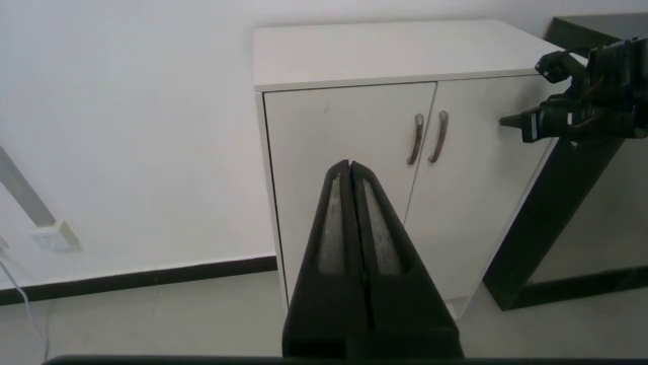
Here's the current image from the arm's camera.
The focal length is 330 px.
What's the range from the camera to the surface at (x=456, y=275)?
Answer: The depth is 104.1 centimetres.
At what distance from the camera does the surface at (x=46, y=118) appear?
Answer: Close to 76.2 centimetres.
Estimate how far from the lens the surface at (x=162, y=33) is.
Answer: Somewhere near 69.1 centimetres.
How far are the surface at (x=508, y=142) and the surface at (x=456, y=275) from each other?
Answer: ~52.1 centimetres
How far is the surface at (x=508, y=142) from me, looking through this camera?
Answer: 68.2 centimetres, roughly.
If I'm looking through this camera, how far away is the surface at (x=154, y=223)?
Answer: The surface at (x=154, y=223) sits about 104.1 centimetres away.
